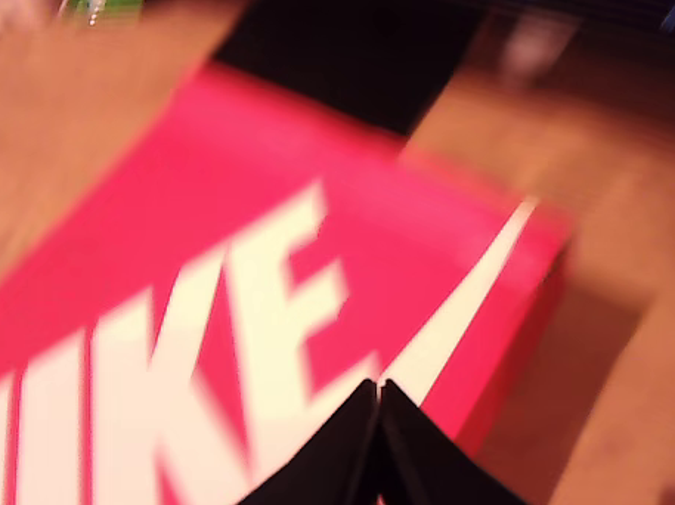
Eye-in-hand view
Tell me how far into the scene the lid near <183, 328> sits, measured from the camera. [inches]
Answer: 10.9 in.
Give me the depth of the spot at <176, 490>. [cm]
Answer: 24.2 cm.
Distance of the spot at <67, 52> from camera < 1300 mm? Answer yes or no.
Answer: Yes.
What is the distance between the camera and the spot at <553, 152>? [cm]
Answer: 41.2 cm.
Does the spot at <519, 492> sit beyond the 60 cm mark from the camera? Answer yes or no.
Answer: No.
